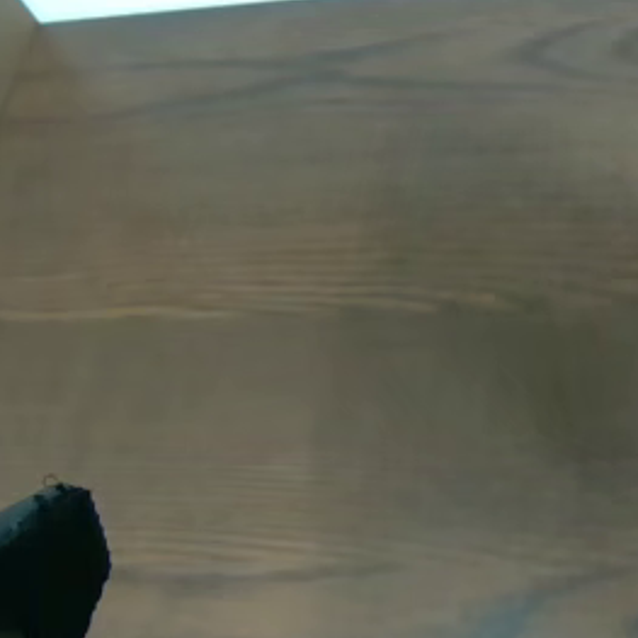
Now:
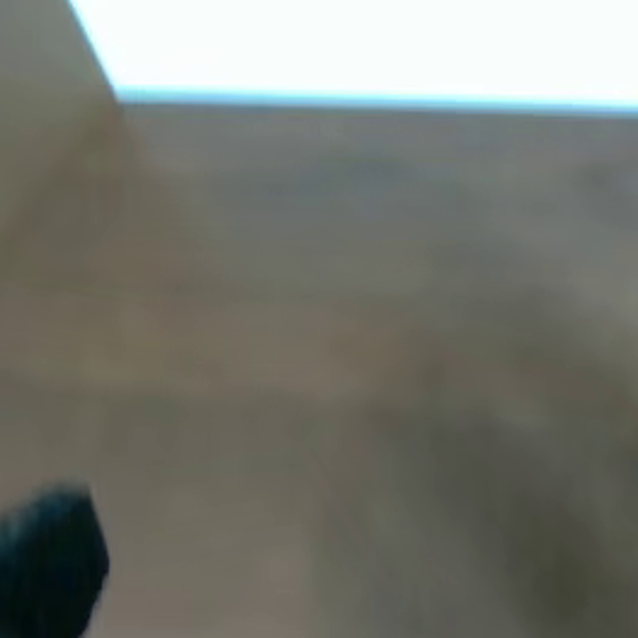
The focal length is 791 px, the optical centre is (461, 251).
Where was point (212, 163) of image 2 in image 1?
[149, 81]
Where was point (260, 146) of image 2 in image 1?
[195, 57]
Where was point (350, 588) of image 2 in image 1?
[351, 478]
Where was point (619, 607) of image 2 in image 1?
[593, 463]
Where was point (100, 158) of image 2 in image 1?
[34, 90]
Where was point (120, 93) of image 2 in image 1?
[38, 15]
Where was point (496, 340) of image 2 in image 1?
[456, 231]
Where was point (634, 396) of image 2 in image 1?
[591, 269]
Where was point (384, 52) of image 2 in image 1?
out of view
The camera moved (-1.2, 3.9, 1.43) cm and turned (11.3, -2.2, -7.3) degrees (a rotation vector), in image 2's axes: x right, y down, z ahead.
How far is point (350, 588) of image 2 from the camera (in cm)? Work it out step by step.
Match in image 1: (351, 478)
Lens distortion: small
Corrected for the turn = (351, 478) rotated by (-11.3, 2.2, 7.3) degrees = (334, 641)
Shift in y = 641 - 588 = 53 px
Pixels from centre = 641 - 251 = 390 px
Depth = (focal length * move down - pixels from centre * move ahead) / shift = (791 * 3.9 - 390 * 1.43) / 53 = (3084.9 - 557.7) / 53 = 2527.2 / 53 = 47.7 cm
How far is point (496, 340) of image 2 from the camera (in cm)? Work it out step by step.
Match in image 1: (456, 231)
Lens distortion: small
Corrected for the turn = (456, 231) rotated by (-11.3, 2.2, 7.3) degrees = (479, 389)
Shift in y = 389 - 340 = 49 px
Pixels from centre = 389 - 251 = 138 px
Depth = (focal length * move down - pixels from centre * move ahead) / shift = (791 * 3.9 - 138 * 1.43) / 49 = (3084.9 - 197.34) / 49 = 2887.56 / 49 = 58.9 cm
